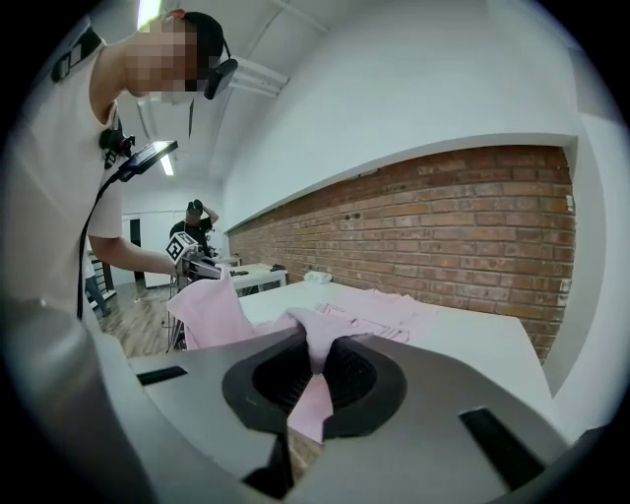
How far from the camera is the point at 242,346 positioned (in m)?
0.073

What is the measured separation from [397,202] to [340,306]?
568 mm

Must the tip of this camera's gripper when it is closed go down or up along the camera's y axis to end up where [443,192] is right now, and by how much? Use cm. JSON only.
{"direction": "up", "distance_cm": 32.0}

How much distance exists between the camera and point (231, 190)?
274.5cm

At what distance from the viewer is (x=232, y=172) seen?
2.701 metres

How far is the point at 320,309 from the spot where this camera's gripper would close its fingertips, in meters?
0.515

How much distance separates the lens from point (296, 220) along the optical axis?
1.306m

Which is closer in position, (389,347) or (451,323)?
(389,347)

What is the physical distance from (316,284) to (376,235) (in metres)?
0.486

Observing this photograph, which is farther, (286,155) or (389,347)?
(286,155)

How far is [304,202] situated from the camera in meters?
1.195

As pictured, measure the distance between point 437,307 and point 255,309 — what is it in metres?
0.810

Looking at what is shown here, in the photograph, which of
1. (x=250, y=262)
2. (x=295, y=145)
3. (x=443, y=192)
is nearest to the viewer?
(x=443, y=192)

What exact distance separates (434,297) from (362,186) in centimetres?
68.7

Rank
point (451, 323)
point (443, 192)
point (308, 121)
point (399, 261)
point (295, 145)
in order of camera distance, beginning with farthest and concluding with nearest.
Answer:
1. point (295, 145)
2. point (308, 121)
3. point (399, 261)
4. point (443, 192)
5. point (451, 323)

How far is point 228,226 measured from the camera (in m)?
3.180

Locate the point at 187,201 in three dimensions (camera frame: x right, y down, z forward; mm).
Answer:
(-3679, -1500, 3234)

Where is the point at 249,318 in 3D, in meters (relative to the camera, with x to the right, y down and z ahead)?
(-0.287, 0.262, 0.554)

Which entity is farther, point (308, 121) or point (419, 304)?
point (308, 121)

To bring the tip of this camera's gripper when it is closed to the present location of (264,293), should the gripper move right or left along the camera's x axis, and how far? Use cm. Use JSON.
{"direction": "left", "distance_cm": 31.8}

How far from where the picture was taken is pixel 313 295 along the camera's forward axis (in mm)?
785

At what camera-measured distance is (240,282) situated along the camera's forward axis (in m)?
1.189

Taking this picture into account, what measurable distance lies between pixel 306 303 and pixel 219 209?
460.0cm

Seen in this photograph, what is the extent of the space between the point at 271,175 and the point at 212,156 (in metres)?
2.739

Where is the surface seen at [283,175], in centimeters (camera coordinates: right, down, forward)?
(-31.0, -68.0, 117.2)

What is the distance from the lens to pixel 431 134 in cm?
38.7

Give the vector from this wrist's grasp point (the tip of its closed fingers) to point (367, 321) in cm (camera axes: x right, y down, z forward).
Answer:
(17.6, 17.9, 37.4)
